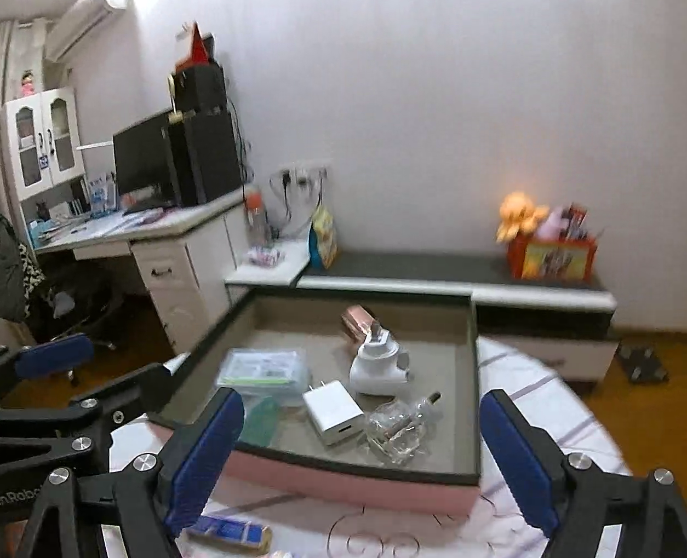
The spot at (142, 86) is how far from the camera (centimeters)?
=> ~137 centimeters
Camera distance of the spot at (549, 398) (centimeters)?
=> ~26 centimeters
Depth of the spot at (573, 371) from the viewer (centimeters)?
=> ~99 centimeters
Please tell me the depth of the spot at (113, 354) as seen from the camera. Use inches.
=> ~62 inches
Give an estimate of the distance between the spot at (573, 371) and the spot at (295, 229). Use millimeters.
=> ~1274 millimeters
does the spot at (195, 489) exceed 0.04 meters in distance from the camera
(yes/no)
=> yes
